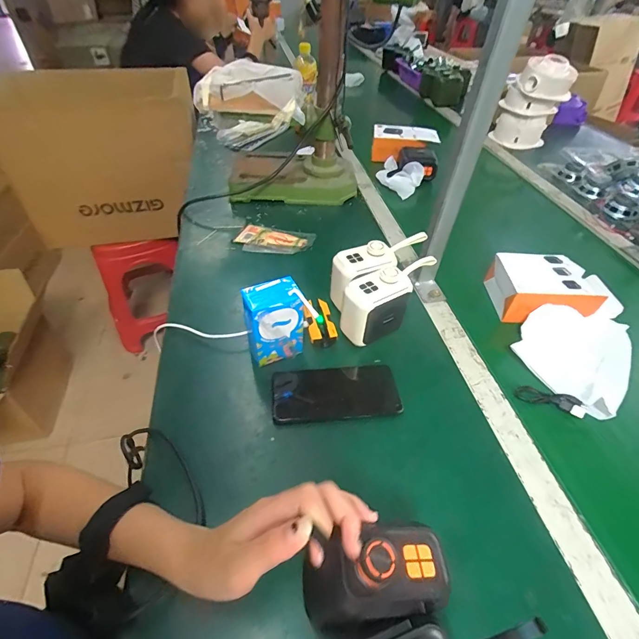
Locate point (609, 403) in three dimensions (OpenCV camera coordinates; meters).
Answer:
(0.365, 0.106, 0.456)

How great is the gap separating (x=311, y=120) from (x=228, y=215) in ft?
0.867

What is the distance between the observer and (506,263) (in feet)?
1.874

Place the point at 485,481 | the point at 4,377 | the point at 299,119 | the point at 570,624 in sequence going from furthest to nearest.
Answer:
the point at 4,377, the point at 299,119, the point at 485,481, the point at 570,624

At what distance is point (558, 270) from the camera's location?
570 millimetres

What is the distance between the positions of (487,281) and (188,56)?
1642 millimetres

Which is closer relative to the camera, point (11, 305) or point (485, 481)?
point (485, 481)

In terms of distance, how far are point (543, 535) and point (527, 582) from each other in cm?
5.0

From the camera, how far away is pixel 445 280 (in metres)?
1.388

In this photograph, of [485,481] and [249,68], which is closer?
[485,481]

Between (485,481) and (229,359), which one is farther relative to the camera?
(229,359)

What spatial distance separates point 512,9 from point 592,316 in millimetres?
436

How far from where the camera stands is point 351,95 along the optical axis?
1.884 meters

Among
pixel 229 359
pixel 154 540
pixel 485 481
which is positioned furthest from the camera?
pixel 229 359

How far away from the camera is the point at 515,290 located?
1.731 feet

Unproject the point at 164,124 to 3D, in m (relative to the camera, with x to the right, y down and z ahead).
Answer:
(-0.488, -0.615, 1.141)

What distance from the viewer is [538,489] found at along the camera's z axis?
38.3 centimetres

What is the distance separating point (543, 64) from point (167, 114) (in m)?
1.056

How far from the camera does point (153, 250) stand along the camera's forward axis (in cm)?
130.5

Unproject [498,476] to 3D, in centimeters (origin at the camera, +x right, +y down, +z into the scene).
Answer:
(19.4, 17.0, 39.2)

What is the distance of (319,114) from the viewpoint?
2.463ft

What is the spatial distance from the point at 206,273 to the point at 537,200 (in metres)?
1.003

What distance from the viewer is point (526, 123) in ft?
3.478
